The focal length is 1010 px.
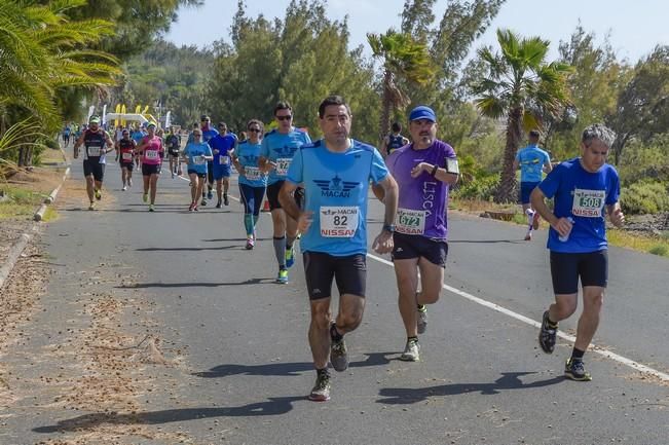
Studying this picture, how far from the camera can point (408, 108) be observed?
56.5 metres

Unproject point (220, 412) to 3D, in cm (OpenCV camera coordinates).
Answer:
(-71, 118, 623)

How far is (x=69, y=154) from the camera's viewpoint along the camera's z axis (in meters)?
62.9

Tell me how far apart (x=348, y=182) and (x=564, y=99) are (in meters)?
25.6

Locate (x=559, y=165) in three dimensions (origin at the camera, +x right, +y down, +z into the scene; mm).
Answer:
(1667, -419, 7445)

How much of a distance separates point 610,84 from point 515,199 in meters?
34.7

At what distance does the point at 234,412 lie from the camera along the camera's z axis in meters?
6.24

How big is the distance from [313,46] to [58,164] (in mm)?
20072

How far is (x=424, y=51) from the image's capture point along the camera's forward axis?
40812 millimetres

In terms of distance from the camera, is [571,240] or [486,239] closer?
[571,240]

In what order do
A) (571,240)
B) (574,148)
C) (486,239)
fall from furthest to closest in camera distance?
(574,148) > (486,239) > (571,240)

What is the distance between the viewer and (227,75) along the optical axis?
63.0 metres

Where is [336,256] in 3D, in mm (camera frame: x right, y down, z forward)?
(13, 219, 6492)

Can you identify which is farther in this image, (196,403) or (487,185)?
(487,185)

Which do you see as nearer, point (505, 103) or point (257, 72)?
point (505, 103)

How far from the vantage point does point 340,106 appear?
21.2 ft

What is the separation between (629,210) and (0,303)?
24.9m

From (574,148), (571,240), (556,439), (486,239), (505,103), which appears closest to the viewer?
(556,439)

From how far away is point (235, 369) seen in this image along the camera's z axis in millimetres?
7418

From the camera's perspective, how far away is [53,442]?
5520 mm

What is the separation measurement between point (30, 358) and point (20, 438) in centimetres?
212

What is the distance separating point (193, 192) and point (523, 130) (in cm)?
1224

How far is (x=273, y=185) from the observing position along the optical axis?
472 inches
